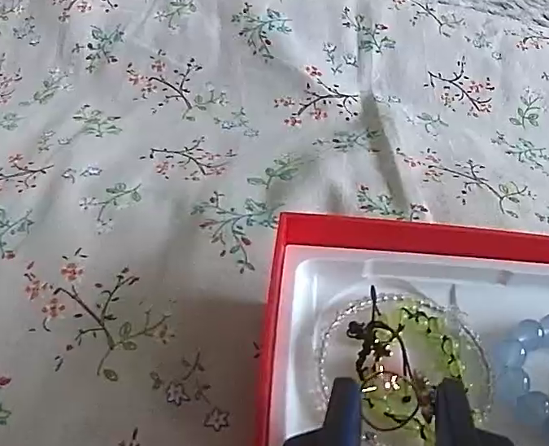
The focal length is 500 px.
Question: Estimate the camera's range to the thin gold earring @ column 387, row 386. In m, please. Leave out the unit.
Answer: 0.146

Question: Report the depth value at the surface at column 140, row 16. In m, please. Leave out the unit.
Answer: 0.365

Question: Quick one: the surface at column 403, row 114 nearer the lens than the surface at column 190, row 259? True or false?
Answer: False

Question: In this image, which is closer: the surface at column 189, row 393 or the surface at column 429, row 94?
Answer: surface at column 189, row 393

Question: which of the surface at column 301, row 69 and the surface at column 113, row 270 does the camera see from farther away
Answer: surface at column 301, row 69

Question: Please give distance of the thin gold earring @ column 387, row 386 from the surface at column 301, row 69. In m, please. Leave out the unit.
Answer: 0.255

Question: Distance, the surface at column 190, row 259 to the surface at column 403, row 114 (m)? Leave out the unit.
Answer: 0.188

